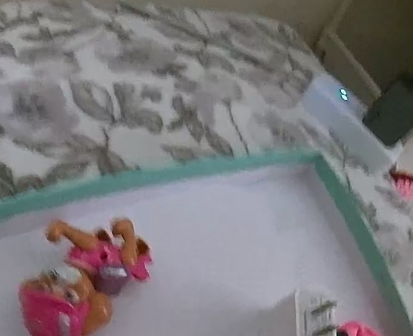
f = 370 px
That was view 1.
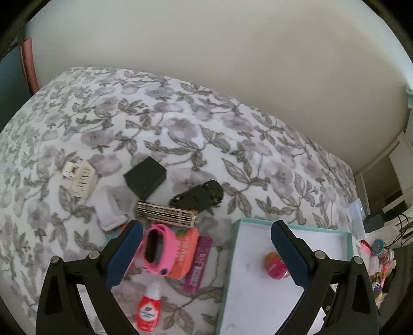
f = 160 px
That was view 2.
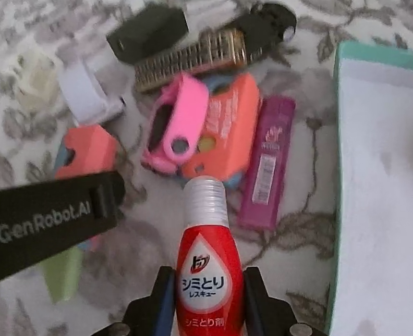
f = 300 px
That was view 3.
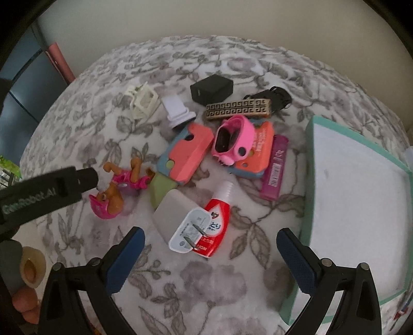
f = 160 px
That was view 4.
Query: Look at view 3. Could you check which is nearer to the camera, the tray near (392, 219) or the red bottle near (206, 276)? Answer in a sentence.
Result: The red bottle is nearer.
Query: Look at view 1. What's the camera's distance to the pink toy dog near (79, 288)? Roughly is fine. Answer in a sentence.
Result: The depth is 16 cm.
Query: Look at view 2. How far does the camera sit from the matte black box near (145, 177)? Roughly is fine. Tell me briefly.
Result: About 20 cm from the camera.
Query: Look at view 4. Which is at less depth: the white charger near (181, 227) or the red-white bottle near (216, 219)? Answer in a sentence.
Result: The white charger is in front.
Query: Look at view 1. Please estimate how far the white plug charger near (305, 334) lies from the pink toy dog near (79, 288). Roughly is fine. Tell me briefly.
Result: roughly 11 cm
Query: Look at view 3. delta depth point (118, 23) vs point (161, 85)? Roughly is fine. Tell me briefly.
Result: 7 cm, approximately.
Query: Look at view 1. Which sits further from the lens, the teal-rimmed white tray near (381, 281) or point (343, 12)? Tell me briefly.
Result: Point (343, 12), by depth.
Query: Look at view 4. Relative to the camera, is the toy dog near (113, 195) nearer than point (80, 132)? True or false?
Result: true
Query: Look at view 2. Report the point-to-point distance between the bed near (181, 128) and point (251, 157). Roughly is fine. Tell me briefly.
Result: About 14 cm.
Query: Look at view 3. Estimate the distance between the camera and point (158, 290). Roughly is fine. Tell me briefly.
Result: 10 cm.
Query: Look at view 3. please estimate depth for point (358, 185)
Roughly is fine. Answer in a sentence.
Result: Its depth is about 15 cm.
